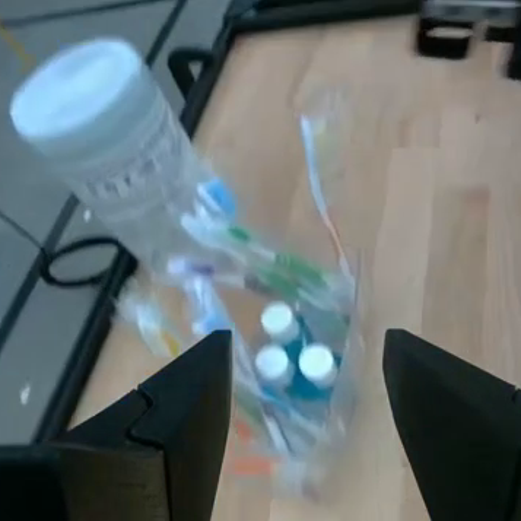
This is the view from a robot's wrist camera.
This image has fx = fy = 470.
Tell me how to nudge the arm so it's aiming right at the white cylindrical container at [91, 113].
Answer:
12.6 centimeters to the left and 4.2 centimeters up
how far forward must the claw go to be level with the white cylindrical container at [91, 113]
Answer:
approximately 23.5 centimeters
